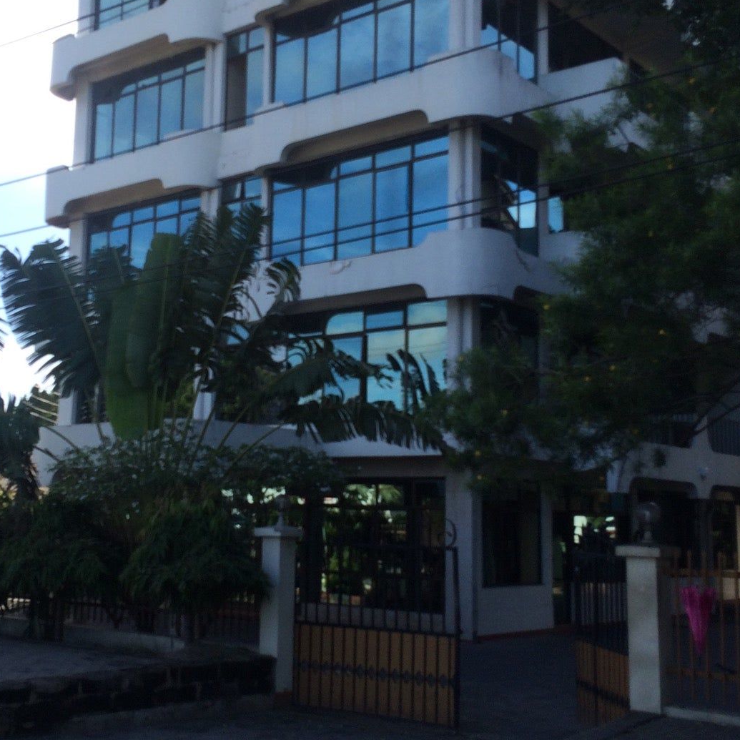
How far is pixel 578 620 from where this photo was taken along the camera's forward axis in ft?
40.4

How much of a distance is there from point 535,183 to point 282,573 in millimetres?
12538

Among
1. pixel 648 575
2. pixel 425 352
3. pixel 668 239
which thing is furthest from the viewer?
pixel 425 352

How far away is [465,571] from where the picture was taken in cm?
1979

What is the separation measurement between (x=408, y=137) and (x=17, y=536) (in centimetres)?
1095

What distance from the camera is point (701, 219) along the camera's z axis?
510 inches

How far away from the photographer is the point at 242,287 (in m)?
15.5

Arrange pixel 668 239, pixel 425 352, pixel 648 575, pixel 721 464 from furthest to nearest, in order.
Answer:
pixel 721 464 > pixel 425 352 > pixel 668 239 > pixel 648 575

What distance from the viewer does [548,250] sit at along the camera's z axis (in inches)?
855

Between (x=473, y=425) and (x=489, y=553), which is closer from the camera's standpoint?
(x=473, y=425)

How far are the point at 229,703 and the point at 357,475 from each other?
10.6m

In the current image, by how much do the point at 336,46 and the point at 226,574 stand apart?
13.5 m

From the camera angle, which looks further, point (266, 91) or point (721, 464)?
point (721, 464)

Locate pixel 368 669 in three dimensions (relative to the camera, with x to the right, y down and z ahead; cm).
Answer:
(-2, 304, 1147)

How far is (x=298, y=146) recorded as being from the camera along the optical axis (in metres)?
22.2

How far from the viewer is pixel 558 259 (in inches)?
838

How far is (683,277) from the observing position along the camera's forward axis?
12.7m

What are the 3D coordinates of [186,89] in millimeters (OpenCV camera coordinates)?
(-4013, -6164, 24441)

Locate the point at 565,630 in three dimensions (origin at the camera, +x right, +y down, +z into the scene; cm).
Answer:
(385, 515, 2250)

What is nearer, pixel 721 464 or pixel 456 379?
pixel 456 379

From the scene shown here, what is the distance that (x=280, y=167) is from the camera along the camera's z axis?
22380 millimetres

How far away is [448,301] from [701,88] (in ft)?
23.5

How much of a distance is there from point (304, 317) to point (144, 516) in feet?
31.2
